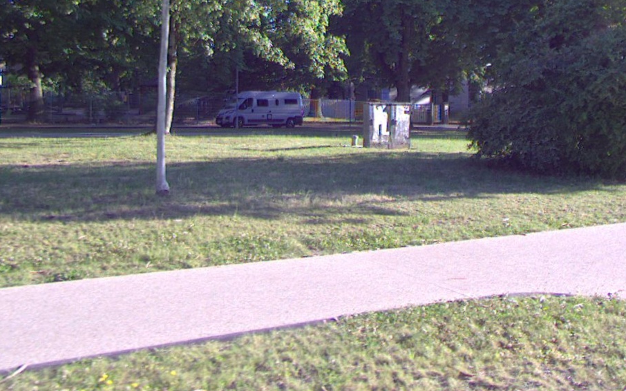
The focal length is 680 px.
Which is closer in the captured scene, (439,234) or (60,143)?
(439,234)

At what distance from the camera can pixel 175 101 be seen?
158 ft

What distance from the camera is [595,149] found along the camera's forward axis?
498 inches

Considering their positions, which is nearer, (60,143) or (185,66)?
(60,143)

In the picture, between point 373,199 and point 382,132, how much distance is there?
11.0 meters

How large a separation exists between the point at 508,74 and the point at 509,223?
19.0 feet

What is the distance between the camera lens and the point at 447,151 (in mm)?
16383

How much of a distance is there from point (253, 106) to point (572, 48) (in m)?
33.7

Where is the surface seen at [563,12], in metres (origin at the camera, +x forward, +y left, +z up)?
(13.86, -5.18, 3.63)

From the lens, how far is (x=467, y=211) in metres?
8.64

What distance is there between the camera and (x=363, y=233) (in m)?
7.35

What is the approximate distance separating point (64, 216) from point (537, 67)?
31.5 ft

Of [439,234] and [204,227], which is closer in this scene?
[204,227]

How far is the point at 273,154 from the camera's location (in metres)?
15.0

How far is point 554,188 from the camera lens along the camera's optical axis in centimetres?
1043

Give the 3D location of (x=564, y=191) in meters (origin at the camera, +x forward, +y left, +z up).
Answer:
(10.30, -3.75, 0.07)

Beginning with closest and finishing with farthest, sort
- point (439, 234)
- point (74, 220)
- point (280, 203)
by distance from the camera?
point (74, 220) < point (439, 234) < point (280, 203)

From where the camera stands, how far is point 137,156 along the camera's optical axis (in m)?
13.7

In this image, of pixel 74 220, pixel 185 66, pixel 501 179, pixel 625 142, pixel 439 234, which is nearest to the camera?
pixel 74 220

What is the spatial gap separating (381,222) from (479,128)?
6.74m

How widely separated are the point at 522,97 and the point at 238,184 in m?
6.52

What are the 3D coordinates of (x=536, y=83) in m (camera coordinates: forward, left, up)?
(13.27, -4.38, 2.10)

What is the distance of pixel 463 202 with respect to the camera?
894 centimetres
